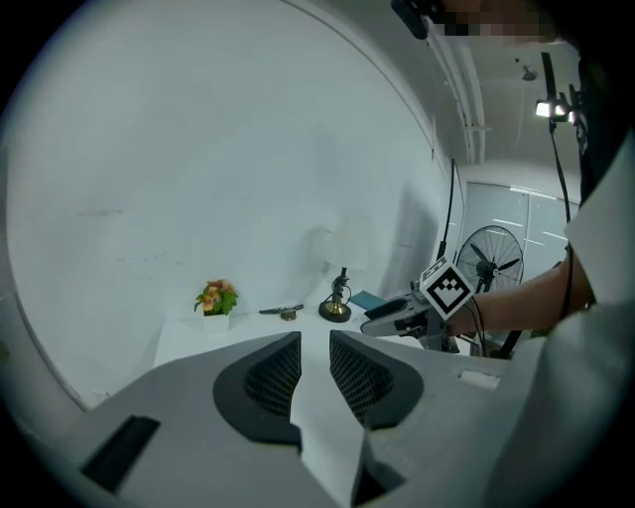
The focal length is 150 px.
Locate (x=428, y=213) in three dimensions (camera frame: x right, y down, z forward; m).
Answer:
(1.203, -0.454, 1.387)

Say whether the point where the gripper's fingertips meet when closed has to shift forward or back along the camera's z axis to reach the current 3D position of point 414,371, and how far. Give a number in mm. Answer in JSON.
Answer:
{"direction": "back", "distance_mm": 62}

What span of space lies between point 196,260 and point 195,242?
0.163ft

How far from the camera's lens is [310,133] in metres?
0.454

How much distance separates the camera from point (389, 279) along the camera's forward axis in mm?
1067

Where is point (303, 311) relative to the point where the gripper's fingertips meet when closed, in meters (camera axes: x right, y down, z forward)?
(-0.066, 0.166, 0.456)

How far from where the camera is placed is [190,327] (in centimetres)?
32.2

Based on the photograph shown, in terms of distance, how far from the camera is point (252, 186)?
0.395 metres

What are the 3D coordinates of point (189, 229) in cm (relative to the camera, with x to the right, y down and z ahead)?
(-33.9, -6.8, 32.0)

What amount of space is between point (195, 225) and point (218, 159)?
0.623 feet

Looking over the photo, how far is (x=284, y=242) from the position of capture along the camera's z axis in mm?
499

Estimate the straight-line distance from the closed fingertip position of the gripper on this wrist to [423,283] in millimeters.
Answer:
184

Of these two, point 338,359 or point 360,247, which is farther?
point 360,247

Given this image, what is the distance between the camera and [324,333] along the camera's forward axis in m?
0.457

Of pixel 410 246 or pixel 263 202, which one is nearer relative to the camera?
pixel 263 202

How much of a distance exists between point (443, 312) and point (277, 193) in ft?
1.637

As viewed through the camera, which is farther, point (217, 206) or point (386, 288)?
point (386, 288)

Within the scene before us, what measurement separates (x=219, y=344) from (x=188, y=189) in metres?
0.409

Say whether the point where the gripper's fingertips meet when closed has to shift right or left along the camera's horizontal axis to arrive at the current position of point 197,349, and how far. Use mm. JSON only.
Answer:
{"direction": "left", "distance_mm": 299}

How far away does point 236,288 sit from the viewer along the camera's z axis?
432mm

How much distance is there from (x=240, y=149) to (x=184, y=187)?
186 mm

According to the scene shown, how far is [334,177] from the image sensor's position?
0.564 metres

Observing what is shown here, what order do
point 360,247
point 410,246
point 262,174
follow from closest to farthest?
point 262,174, point 360,247, point 410,246

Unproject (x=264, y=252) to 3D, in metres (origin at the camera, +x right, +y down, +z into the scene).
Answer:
(-0.172, -0.009, 0.465)

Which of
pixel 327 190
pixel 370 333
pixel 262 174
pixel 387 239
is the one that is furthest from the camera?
pixel 387 239

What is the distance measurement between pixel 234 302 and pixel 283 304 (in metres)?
0.209

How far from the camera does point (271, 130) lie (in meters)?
0.377
